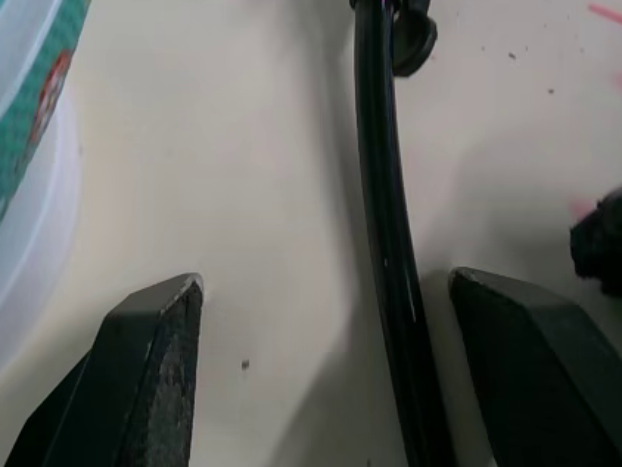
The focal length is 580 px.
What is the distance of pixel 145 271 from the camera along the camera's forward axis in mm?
102

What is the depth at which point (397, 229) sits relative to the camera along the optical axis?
9.9 cm

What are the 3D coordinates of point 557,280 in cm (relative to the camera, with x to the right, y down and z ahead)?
(4.4, 0.9, 10.8)

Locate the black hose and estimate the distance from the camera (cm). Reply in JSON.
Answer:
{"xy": [391, 279], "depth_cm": 9.6}

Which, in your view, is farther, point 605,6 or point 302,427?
point 605,6

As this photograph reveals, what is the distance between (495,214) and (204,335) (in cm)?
5.8

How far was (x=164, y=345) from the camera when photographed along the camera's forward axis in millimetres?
71

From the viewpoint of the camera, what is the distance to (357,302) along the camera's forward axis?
0.334 ft

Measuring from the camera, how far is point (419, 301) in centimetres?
9.6

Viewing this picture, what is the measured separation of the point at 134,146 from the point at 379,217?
0.166 ft

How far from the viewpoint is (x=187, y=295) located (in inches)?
3.22

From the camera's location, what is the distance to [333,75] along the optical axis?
0.125m

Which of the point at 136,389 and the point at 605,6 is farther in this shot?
the point at 605,6

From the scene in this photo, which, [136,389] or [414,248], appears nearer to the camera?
[136,389]

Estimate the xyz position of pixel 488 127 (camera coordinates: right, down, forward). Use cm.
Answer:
(3.6, -2.1, 11.9)

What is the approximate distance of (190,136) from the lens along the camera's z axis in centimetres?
11.5

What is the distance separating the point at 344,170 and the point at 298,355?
0.121ft

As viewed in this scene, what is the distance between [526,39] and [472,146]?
0.034m
